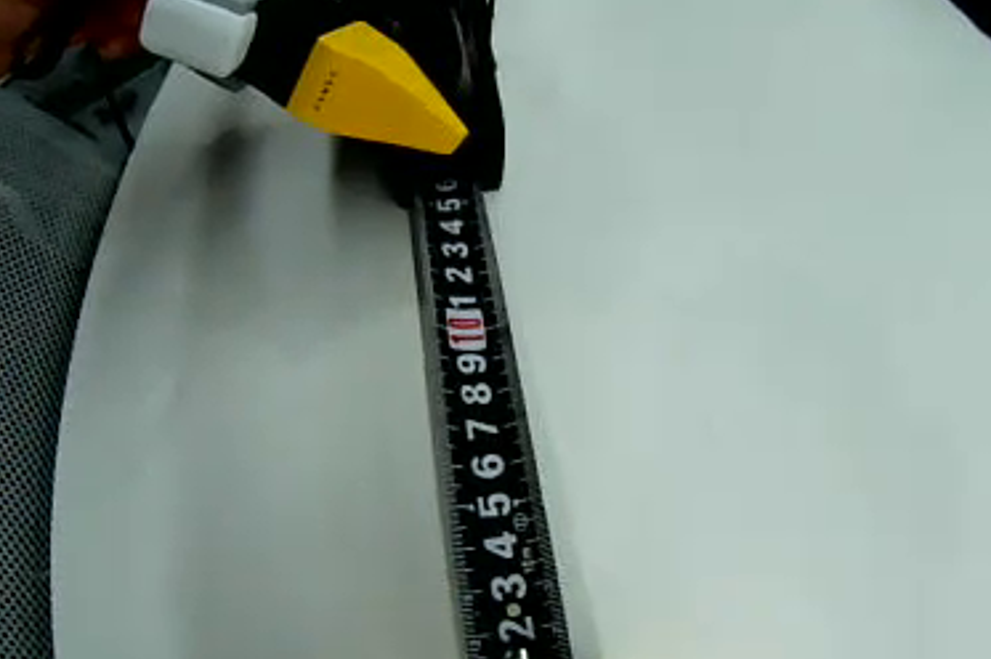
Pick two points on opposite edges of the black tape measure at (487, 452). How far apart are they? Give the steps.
Real size ≈ 2.1 cm
Edges: (438, 460), (530, 447)
Size in pixels = √((530 − 438)² + (460 − 447)²) = 93 px
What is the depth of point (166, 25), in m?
0.107
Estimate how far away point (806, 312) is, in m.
0.159
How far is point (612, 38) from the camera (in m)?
0.226
